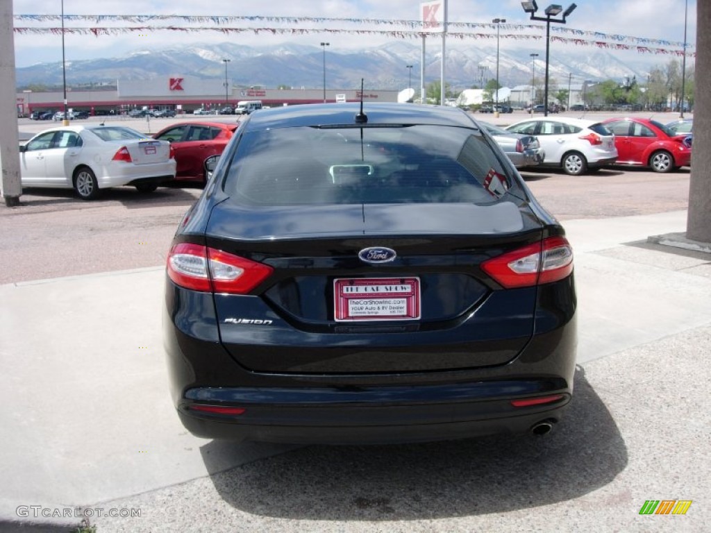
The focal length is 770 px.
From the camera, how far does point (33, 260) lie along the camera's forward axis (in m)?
8.57

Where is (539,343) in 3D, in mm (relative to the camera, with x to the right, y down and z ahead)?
(773, 325, 3217)

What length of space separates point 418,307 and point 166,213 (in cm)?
1014

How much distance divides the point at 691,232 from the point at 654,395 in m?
4.62

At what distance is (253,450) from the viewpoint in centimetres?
389

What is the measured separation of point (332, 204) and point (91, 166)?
40.0ft

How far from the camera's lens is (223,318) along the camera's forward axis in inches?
123

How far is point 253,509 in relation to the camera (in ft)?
11.0

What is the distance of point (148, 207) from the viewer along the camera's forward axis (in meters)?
13.4

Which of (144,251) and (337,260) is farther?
(144,251)

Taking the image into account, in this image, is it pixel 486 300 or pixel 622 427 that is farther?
pixel 622 427

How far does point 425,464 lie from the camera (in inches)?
148

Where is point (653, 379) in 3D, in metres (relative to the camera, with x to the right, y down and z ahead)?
(1.87, 0.71, 4.81)

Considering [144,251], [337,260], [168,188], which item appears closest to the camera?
[337,260]

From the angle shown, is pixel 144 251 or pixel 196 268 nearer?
pixel 196 268

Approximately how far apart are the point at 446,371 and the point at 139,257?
6.27 m

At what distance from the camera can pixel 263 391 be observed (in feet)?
10.2

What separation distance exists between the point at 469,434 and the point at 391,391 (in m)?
0.39

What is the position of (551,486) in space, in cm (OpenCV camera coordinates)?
(90, 101, 352)

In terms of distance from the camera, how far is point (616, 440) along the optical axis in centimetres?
398

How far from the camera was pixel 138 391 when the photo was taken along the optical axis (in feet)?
15.1

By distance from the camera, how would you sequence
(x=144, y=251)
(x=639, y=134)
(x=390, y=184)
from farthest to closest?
(x=639, y=134) → (x=144, y=251) → (x=390, y=184)

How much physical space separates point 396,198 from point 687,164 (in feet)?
64.0
